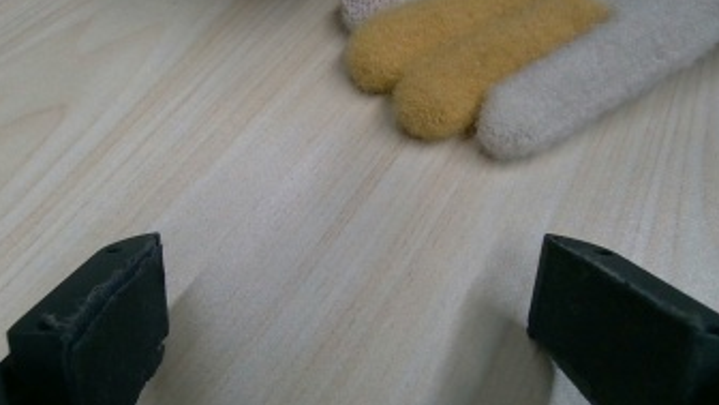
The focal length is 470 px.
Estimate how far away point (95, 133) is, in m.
0.129
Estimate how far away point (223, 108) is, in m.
0.133
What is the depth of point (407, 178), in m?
0.121
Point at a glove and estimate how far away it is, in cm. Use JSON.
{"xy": [499, 54], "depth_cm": 12.3}
